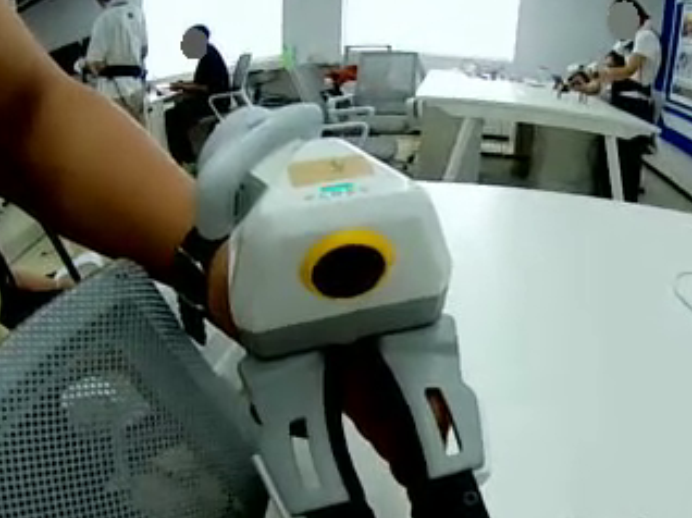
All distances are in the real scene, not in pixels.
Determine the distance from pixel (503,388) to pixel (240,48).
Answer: Around 487.6 centimeters.
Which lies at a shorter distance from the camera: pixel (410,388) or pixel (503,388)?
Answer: Pixel (410,388).
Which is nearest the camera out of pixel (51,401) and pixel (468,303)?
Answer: Pixel (51,401).
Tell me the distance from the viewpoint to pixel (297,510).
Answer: Around 13.3 centimeters.
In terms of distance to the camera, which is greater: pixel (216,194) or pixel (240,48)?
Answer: Pixel (240,48).
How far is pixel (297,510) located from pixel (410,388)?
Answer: Around 5.9 centimeters.
